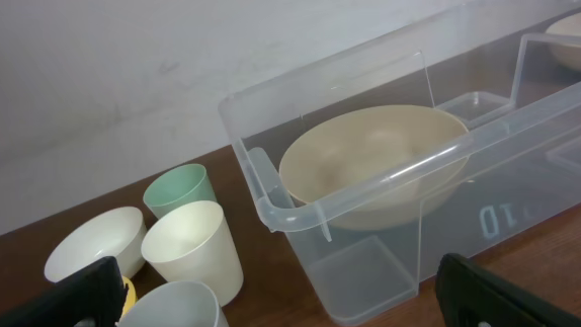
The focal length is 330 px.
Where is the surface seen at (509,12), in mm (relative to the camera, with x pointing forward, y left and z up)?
(407, -273, 188)

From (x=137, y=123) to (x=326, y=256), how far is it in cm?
47.8

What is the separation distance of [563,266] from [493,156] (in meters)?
0.12

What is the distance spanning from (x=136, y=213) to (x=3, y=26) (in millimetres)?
348

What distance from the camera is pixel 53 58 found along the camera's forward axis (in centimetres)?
49.7

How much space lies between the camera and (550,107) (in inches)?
8.17

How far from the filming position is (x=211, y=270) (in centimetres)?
27.9

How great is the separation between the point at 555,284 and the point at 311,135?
0.908ft

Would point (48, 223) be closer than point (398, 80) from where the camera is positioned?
No

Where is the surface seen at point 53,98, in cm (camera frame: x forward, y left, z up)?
(52.0, 38.6, 10.5)

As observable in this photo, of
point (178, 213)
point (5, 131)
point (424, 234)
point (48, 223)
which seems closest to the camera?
point (424, 234)

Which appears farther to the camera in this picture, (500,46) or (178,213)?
(500,46)

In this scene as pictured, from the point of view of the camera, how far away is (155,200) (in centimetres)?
38.0

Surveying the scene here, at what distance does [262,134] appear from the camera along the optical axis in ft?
1.38

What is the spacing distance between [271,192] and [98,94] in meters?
0.47

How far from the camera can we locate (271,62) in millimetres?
586

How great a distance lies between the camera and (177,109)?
57.8 centimetres

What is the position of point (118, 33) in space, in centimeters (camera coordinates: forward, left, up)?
(50.6, 27.1, 20.5)

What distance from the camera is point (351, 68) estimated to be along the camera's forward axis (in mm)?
421

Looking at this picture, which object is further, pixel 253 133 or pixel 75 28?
pixel 75 28

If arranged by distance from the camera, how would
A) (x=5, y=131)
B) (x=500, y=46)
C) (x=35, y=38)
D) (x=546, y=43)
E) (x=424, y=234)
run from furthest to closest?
(x=5, y=131)
(x=35, y=38)
(x=500, y=46)
(x=546, y=43)
(x=424, y=234)

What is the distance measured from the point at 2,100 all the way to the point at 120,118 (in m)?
0.17

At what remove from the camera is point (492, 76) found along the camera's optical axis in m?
0.47
